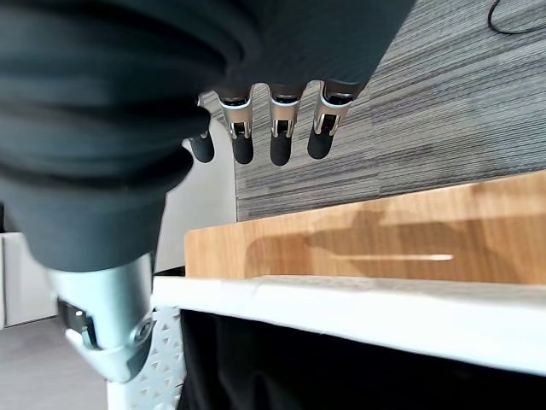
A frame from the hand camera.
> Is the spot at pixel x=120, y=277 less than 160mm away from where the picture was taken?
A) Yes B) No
A) Yes
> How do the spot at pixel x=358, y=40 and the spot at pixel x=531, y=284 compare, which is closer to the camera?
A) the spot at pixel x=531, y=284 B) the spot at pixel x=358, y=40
B) the spot at pixel x=358, y=40
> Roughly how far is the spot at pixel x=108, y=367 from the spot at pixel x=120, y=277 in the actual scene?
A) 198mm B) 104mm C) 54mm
C) 54mm
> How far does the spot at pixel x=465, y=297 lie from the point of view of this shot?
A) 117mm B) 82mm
B) 82mm
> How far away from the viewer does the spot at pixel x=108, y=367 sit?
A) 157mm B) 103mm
B) 103mm
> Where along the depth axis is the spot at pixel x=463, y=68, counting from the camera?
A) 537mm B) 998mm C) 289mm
A) 537mm
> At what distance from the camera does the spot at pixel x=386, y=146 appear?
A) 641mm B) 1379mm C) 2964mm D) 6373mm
A) 641mm
